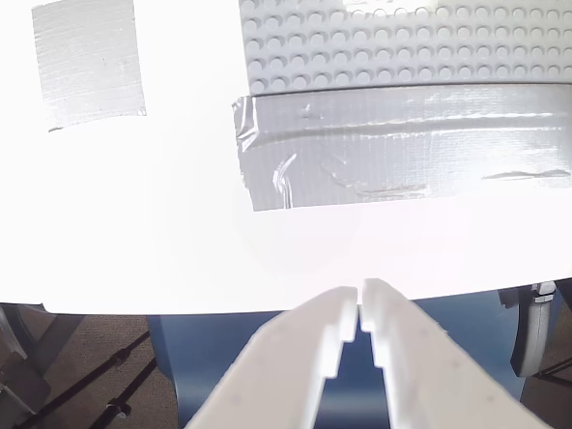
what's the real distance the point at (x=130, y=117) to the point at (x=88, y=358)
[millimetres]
1032 millimetres
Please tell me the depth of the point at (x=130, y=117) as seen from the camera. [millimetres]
218 millimetres
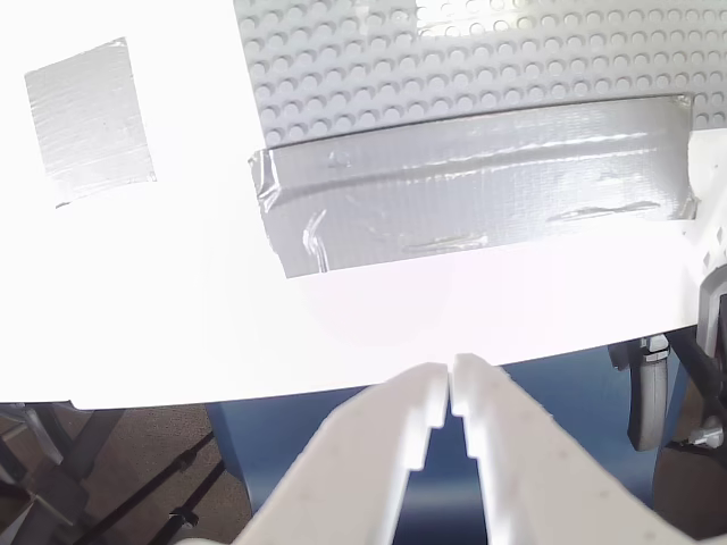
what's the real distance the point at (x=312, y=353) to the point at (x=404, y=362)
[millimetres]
38 millimetres
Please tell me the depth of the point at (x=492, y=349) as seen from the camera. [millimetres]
247 millimetres
